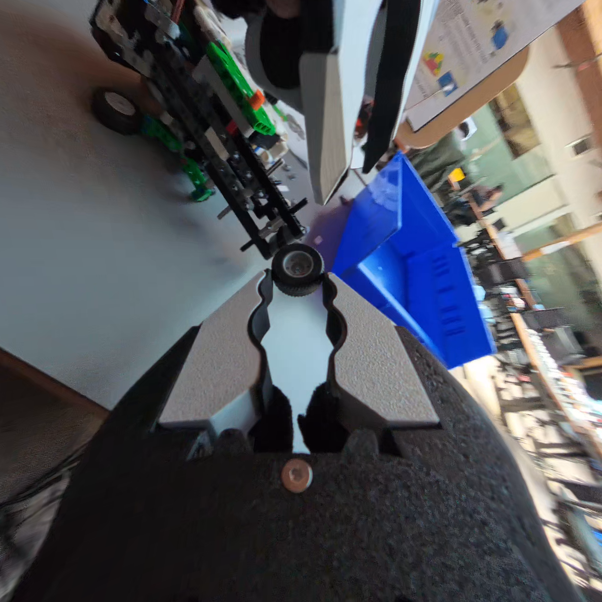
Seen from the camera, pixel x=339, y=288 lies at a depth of 0.116 meters.
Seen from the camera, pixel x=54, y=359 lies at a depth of 0.119 meters.
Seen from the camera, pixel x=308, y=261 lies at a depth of 0.144 meters.
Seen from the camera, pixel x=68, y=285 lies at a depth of 0.133 meters.
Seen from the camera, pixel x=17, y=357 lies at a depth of 0.111 meters.
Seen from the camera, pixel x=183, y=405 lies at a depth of 0.067 meters.
